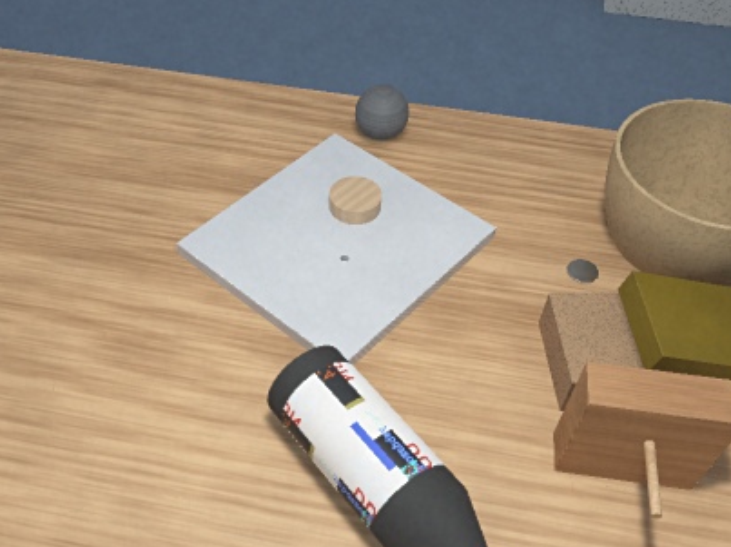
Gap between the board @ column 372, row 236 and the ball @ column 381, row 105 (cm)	1.5
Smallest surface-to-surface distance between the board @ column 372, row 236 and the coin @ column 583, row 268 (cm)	5.6
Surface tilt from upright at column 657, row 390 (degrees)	90
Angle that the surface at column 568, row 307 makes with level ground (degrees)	0
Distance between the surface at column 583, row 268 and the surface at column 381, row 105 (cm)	19.6
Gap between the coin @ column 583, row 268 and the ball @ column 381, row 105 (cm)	17.1
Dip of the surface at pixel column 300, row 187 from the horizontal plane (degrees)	0
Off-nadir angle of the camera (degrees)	42
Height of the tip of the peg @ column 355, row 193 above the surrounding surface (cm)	1.2
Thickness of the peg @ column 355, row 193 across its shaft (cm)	3.8
